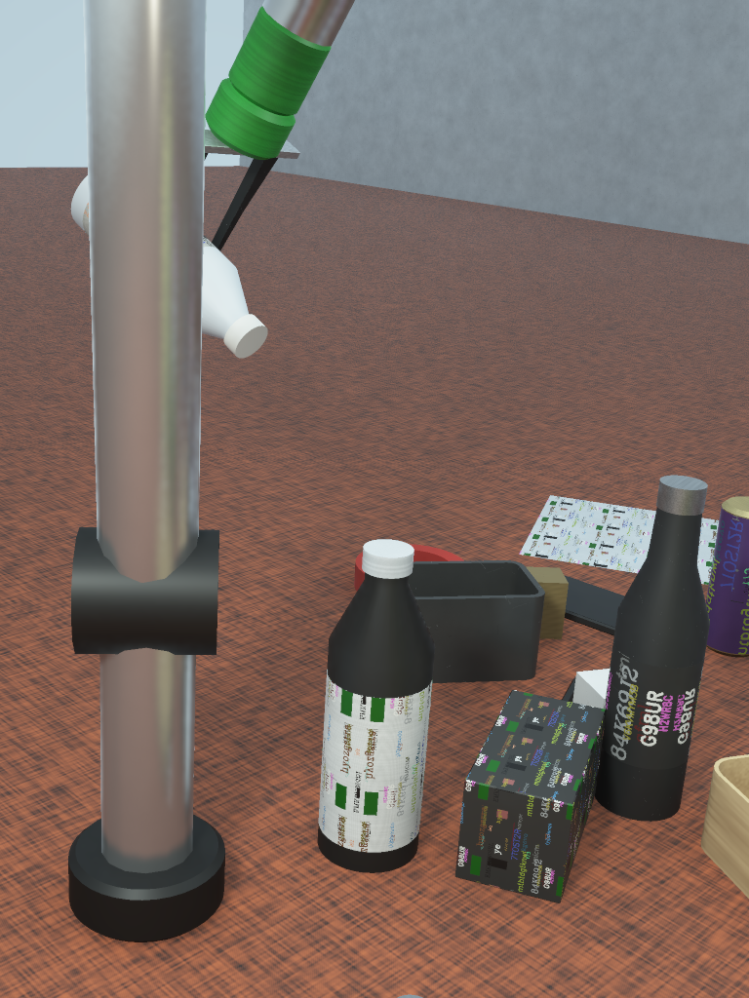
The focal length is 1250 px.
[request] How much distance separates the camera from the bottle near x=376, y=719? Measure in centimeters. Leave out the unit.
[reply] 73.6
[request] If you measured from the camera, how much farther would the surface at x=45, y=720 be than the surface at x=153, y=386? Measure in centimeters. Leave out the unit.
[reply] 32.8
[request] Estimate the true distance between the box near x=531, y=795 and the surface at x=697, y=44. Measure in centimeters. Leave out the unit.
[reply] 390.3
[request] how far away is the box near x=531, y=795 from the camera in this shot
Measure in centimeters. Leave out the unit.
[reply] 73.8
